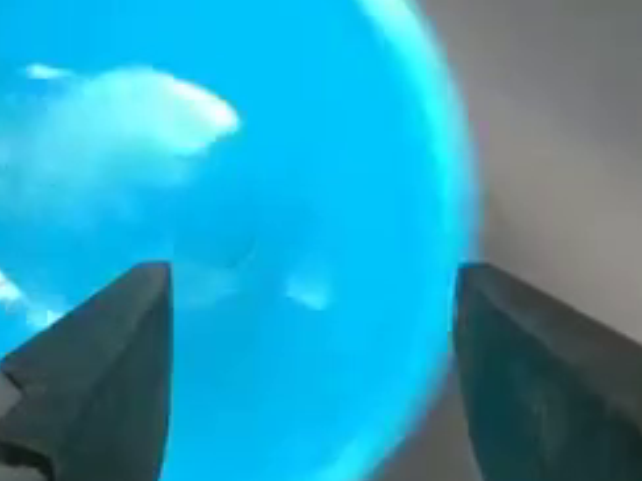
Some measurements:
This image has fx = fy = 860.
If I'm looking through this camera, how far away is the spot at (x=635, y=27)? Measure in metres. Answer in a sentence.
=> From the lens, the spot at (x=635, y=27) is about 0.243 metres away.
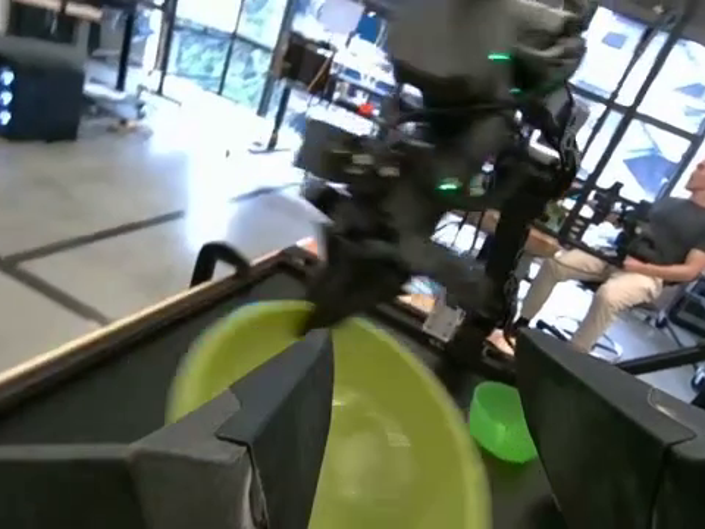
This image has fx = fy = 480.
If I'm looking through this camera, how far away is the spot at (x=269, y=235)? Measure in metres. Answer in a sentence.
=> From the lens, the spot at (x=269, y=235) is about 3.597 metres away.
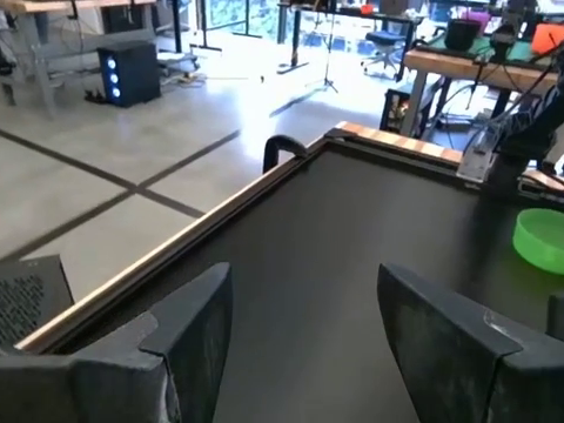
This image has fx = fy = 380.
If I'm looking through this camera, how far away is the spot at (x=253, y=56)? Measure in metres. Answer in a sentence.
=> From the lens, the spot at (x=253, y=56) is about 5.572 metres away.
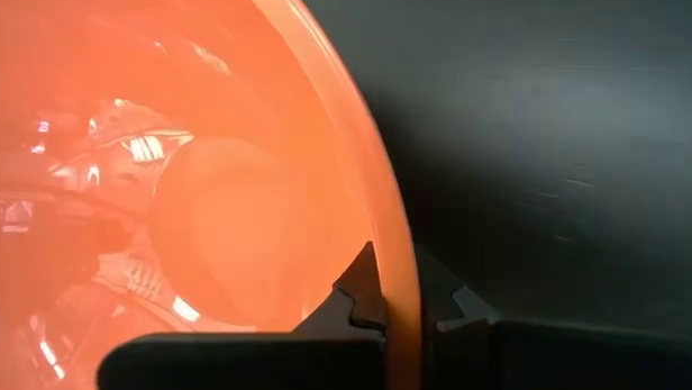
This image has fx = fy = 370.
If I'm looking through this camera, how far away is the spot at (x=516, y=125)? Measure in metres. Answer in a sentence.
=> From the lens, the spot at (x=516, y=125) is about 0.240 metres away.
